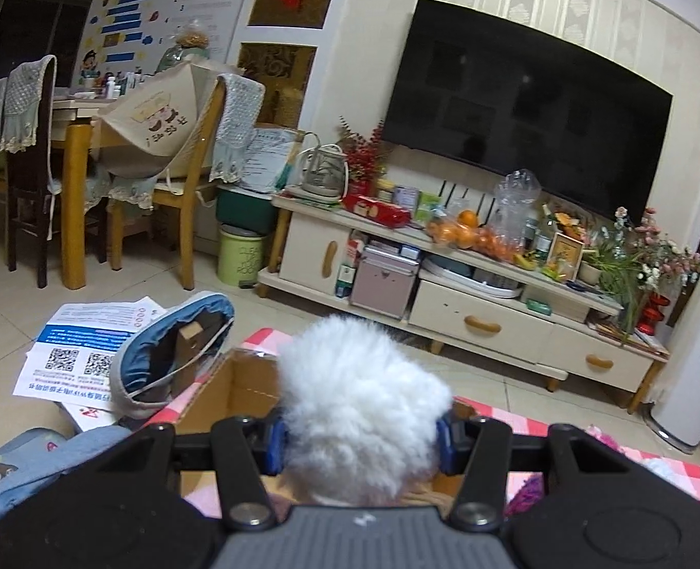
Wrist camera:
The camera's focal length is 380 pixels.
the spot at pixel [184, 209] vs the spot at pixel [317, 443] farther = The spot at pixel [184, 209].
